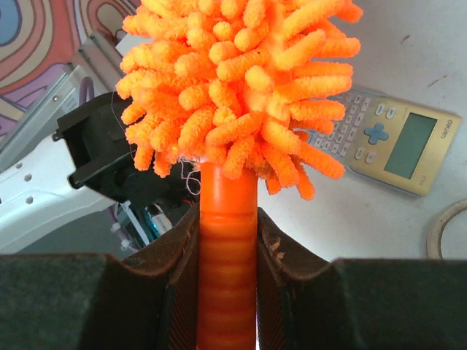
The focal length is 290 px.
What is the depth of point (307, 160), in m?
0.110
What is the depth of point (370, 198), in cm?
27.7
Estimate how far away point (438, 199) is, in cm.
25.5
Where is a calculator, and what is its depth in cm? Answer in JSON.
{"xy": [392, 140], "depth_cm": 26.5}
